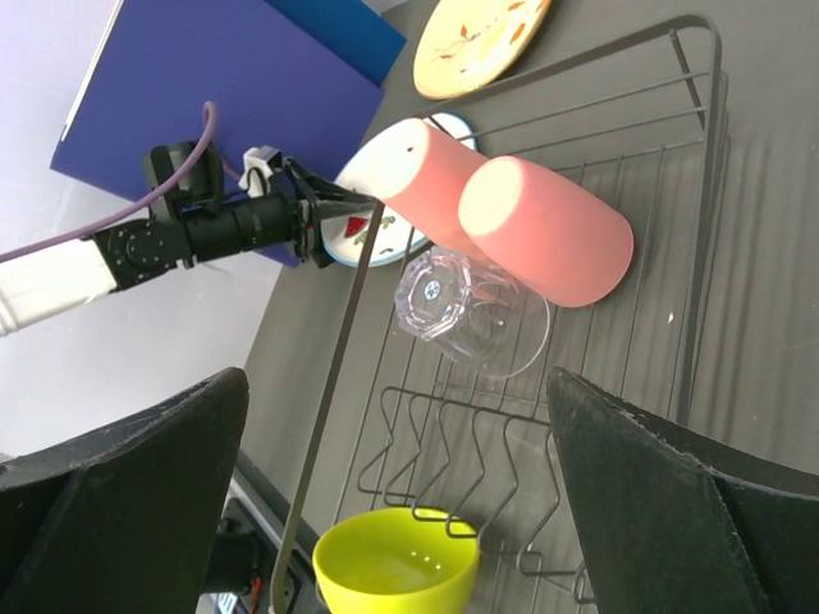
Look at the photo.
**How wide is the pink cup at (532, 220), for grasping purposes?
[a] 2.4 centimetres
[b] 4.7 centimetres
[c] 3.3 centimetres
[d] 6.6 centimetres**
d

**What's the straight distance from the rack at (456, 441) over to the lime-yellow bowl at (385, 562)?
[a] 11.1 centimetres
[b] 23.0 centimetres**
a

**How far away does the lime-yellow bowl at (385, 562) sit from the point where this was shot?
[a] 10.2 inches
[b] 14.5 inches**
b

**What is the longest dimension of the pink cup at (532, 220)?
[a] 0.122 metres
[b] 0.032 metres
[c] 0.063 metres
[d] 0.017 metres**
a

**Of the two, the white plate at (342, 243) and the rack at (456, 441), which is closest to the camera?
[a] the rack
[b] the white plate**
a

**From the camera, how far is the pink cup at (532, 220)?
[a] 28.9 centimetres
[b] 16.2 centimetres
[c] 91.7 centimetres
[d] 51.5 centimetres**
a

